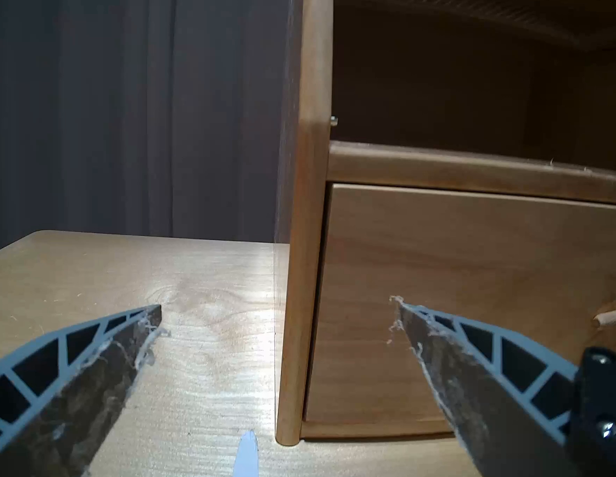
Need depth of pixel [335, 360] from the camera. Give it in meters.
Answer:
0.175 m.
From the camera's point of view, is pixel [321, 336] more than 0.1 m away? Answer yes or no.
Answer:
Yes.
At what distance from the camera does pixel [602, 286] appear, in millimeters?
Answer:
181 mm.
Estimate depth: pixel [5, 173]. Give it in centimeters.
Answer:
81.3 cm.
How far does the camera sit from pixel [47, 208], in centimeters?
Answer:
86.6 cm.
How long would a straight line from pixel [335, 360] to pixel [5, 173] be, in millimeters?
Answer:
1103 mm.
